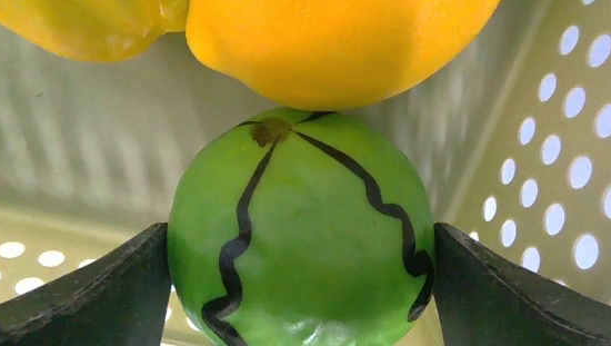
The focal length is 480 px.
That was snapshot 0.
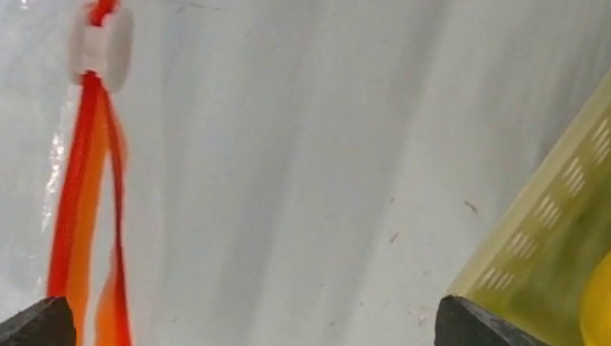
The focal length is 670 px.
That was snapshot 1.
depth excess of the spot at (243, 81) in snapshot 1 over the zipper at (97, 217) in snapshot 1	21.0 centimetres
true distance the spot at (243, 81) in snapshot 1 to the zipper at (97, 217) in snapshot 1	21.9 centimetres
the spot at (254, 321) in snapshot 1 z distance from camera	33.6 centimetres
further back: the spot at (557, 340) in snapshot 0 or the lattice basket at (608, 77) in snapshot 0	the lattice basket at (608, 77) in snapshot 0
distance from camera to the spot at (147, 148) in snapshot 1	37.8 centimetres
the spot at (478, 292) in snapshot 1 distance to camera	23.2 centimetres
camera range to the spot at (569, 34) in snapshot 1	30.1 centimetres
